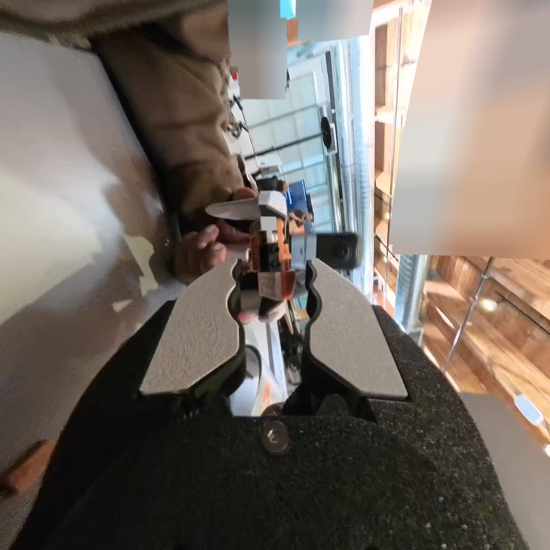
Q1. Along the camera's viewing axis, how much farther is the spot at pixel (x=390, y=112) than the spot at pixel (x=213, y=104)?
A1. Around 3.57 meters deeper.

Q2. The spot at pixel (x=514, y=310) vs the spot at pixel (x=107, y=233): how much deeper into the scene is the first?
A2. Around 2.72 meters, I think.

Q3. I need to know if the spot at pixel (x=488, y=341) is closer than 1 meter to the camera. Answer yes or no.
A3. no

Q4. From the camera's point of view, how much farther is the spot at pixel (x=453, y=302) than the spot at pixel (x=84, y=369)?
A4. Something like 3.59 meters.

